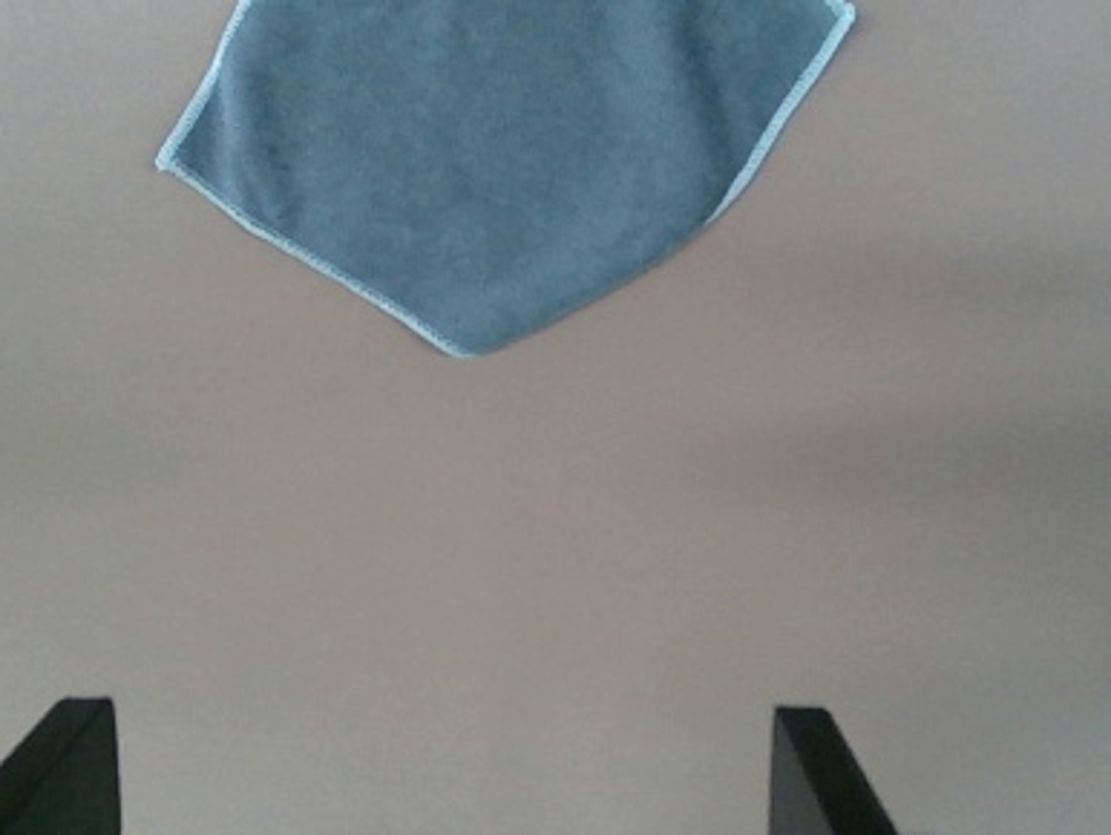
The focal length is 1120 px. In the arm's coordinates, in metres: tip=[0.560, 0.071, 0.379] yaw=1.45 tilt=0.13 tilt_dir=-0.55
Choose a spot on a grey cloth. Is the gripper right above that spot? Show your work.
Grey cloth: pixel (510, 59)
Where the gripper would land: (541, 262)
Offset right in the picture: about -0.012 m
Offset up in the picture: about 0.094 m
Picture right, in the arm's axes = (cos(yaw), sin(yaw)) = (cos(1.45), sin(1.45)) = (0.121, 0.993)
Picture up, in the arm's axes = (-sin(yaw), cos(yaw)) = (-0.993, 0.121)
Move = offset right * picture right + offset up * picture up = -0.012 * (0.121, 0.993) + 0.094 * (-0.993, 0.121) = (-0.095, -0.001) m
New position = tip + move = (0.560, 0.071) + (-0.095, -0.001) = (0.465, 0.070) m
Length of the move = sqrt((-0.095)^2 + (-0.001)^2) = 0.095 m
Lined up (within 0.02 m)? 0.095 >= 0.02, so no
